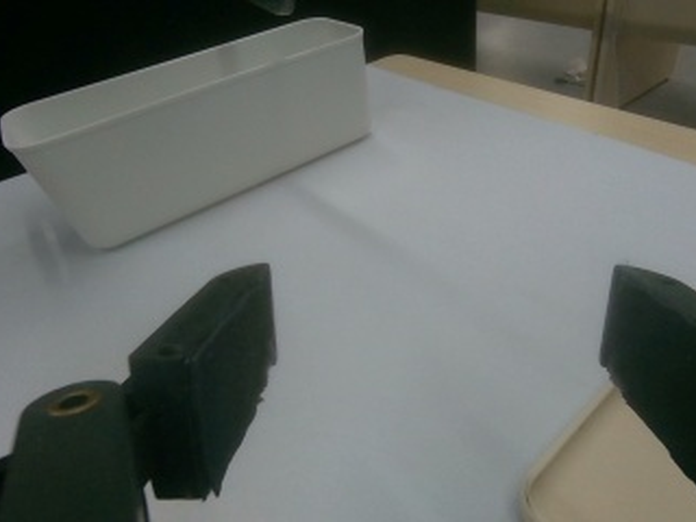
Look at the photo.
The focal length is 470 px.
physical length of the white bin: 25.7 centimetres
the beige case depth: 19.5 centimetres
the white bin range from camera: 33.6 centimetres
